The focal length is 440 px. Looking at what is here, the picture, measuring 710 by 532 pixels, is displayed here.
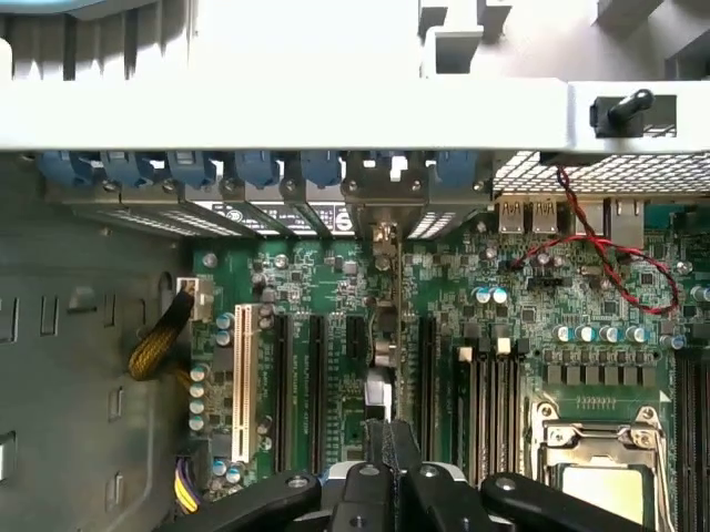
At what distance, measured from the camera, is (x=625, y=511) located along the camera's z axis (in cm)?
23.5

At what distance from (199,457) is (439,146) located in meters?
0.22

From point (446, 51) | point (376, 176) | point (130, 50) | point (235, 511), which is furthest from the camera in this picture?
point (130, 50)

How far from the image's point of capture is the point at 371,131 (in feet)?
0.33

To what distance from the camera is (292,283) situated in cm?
25.3

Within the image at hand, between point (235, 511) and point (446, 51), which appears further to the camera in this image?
point (446, 51)

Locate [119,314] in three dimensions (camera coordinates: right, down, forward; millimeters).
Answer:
(-106, 19, 195)

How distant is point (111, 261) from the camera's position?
18.8 centimetres

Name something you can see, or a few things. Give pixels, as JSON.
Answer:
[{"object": "gpu", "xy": [385, 334]}]

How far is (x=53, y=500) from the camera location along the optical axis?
0.15m

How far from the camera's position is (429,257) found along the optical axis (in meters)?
0.25

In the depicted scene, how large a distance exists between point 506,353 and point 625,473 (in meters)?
0.10

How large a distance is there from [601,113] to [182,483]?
0.769ft

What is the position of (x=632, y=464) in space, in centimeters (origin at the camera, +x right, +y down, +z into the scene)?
(15.3, 10.6, 23.6)

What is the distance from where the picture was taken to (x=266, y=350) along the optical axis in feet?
0.82

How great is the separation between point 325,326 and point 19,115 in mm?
172

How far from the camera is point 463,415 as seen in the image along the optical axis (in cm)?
24.0
